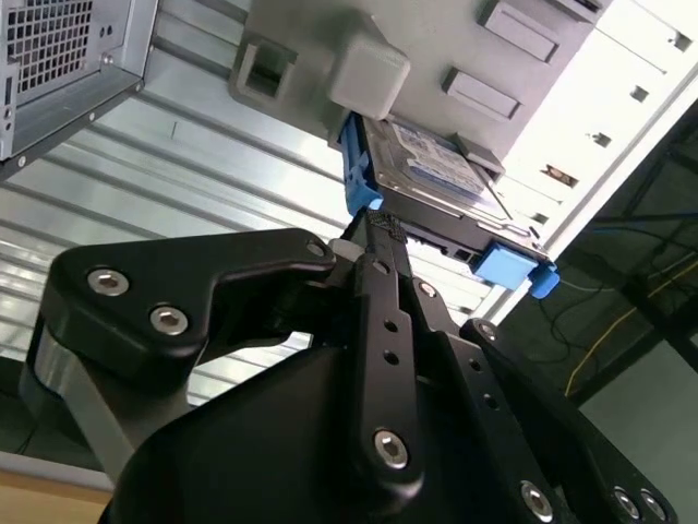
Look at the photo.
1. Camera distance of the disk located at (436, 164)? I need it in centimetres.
26.1 centimetres
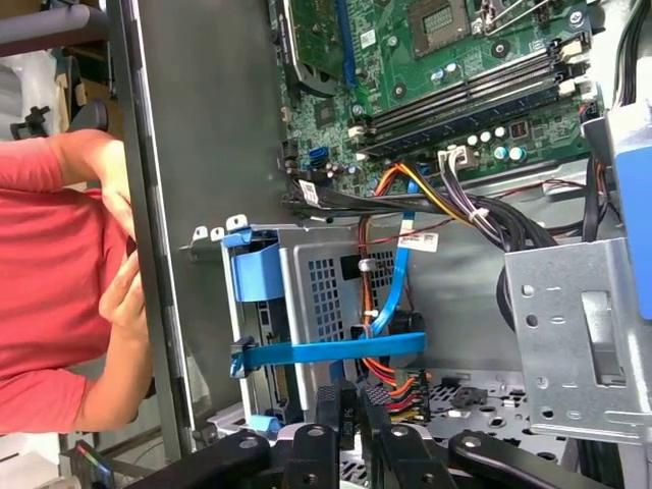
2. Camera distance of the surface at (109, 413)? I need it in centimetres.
67.5 centimetres
